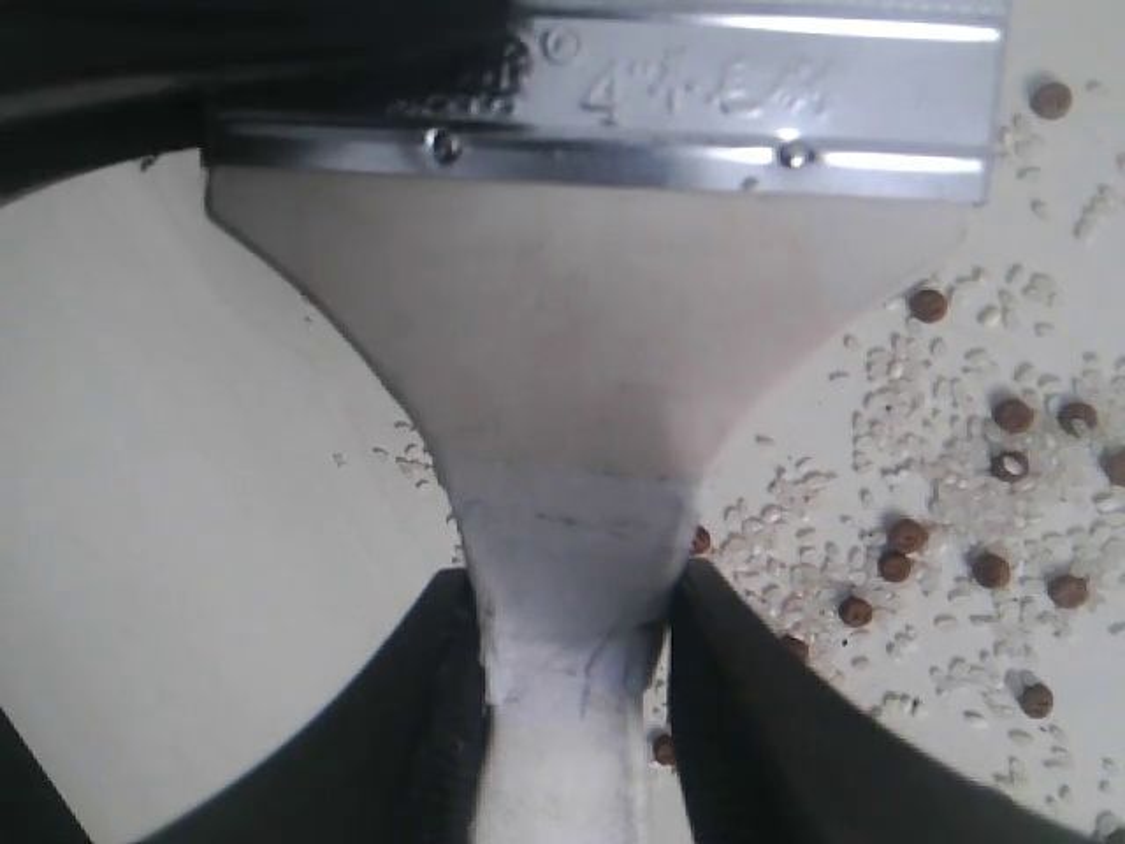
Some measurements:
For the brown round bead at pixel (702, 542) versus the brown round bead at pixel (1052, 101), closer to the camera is the brown round bead at pixel (1052, 101).
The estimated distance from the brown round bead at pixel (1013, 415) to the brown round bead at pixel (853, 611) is 60 mm.
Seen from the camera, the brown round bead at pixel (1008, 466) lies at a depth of 201 mm.
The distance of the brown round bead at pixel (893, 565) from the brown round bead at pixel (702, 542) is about 47 mm.
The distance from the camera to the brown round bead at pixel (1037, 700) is 206 mm.
